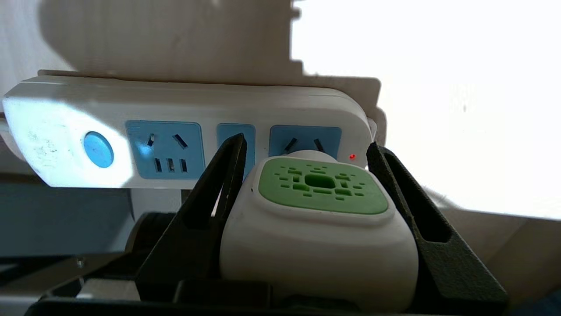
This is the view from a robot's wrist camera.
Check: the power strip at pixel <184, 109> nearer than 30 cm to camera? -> Yes
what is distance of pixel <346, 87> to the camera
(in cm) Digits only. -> 16.8
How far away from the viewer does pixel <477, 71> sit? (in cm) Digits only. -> 16.4
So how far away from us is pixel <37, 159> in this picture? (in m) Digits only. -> 0.148
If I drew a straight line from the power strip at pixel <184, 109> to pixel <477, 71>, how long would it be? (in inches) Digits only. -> 6.5
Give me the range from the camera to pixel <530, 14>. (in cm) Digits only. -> 14.8
